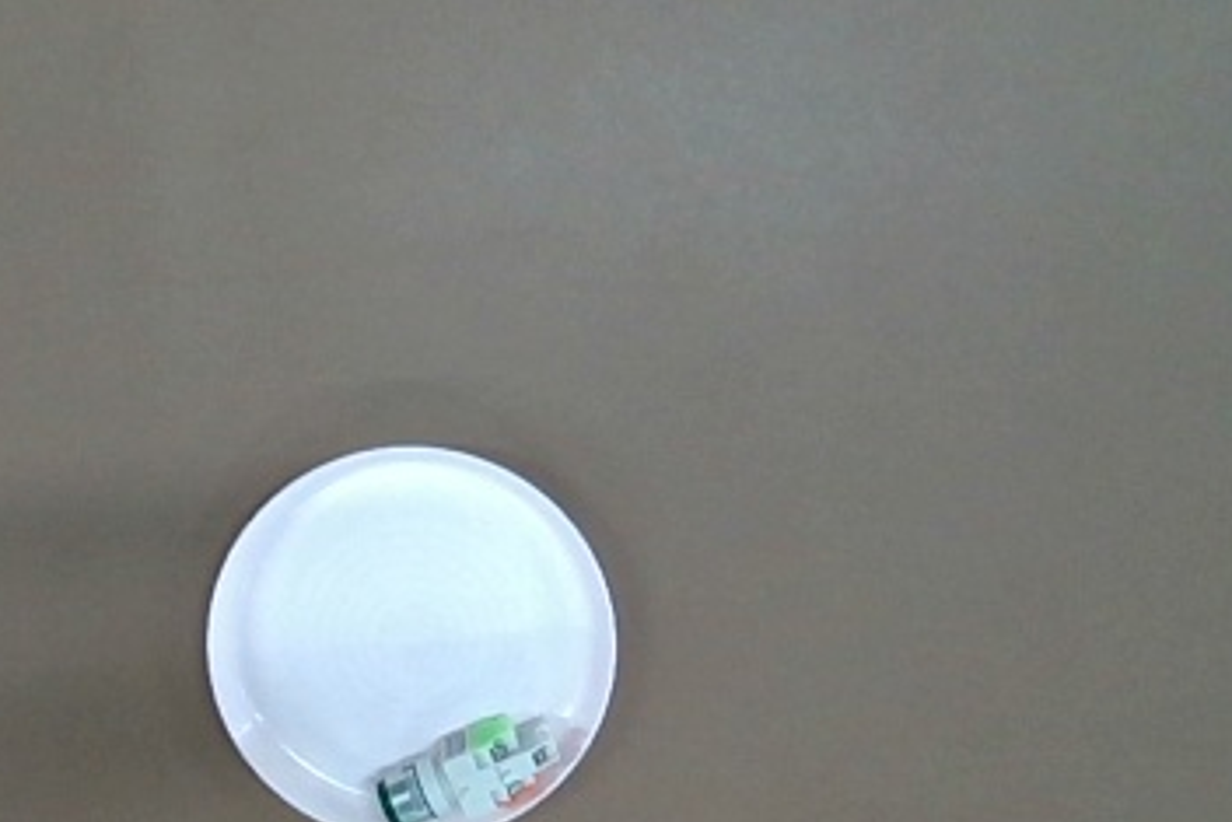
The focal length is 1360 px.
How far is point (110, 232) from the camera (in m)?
0.60
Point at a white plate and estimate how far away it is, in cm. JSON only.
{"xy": [411, 596], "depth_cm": 62.2}
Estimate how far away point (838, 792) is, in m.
0.63
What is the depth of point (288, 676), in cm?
63.0
